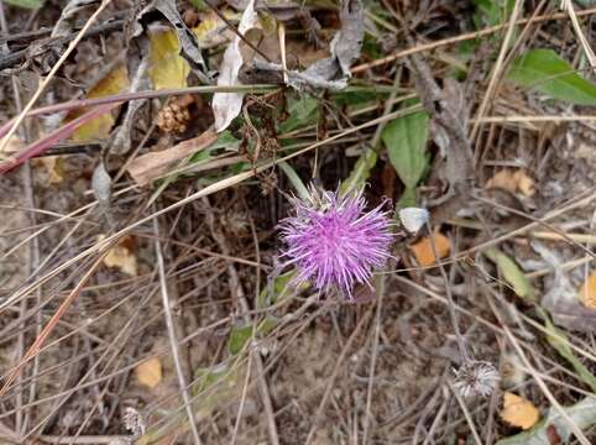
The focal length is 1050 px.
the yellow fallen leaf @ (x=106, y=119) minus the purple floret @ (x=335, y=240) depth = 56 millimeters
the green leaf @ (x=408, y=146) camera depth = 420 millimeters
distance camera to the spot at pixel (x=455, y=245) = 441 millimeters
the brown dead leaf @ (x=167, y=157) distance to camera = 394 millimeters
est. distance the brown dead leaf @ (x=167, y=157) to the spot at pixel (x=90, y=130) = 45 millimeters
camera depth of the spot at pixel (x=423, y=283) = 439 millimeters
